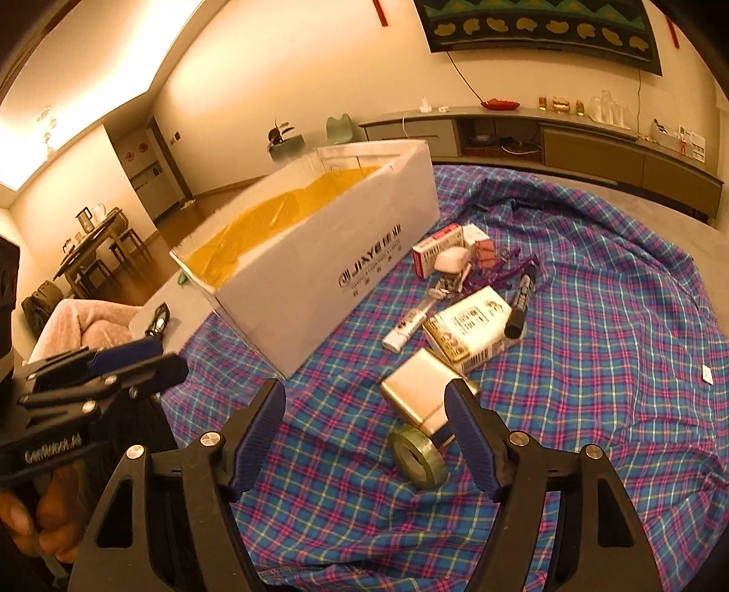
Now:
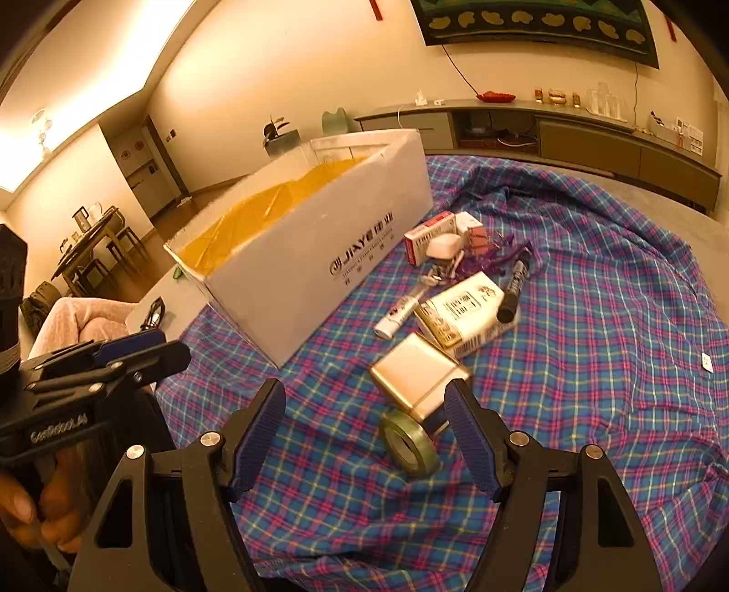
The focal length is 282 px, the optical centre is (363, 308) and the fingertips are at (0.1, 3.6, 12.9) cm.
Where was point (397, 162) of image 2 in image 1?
[406, 174]
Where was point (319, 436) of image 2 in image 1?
[327, 448]
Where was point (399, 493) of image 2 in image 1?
[407, 504]
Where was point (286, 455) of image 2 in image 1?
[295, 466]
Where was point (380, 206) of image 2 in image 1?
[388, 217]
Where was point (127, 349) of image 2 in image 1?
[124, 360]
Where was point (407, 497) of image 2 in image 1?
[415, 508]
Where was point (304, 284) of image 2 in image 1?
[313, 296]
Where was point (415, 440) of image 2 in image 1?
[425, 453]
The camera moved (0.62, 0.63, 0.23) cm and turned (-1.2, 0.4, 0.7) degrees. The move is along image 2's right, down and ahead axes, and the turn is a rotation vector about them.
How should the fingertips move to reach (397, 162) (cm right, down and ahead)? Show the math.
Same point in image 1: (406, 174)
Lens distortion: too large to triangulate
Depth by eye ≈ 28.4 cm
Right of the camera ≈ 3.8 cm
Down from the camera ≈ -16.4 cm
From the fingertips = (right, down, depth) - fingertips = (3.8, -16.4, 28.4) - (0.1, 3.6, 12.9) = (3.7, -20.0, 15.5) cm
Between the fingers? no
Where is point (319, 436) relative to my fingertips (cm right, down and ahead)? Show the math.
Same point in image 1: (327, 448)
Lens distortion: small
With the camera's turn undone = (327, 448) rotated by (1.2, -0.4, -0.7) degrees = (327, 441)
Disparity in x = 327 - 319 = 8 px, too small to triangulate
Depth by eye ≈ 18.6 cm
Right of the camera ≈ -3.2 cm
Down from the camera ≈ 9.3 cm
From the fingertips = (right, down, depth) - fingertips = (-3.2, 9.3, 18.6) - (0.1, 3.6, 12.9) = (-3.3, 5.7, 5.7) cm
Between the fingers? no
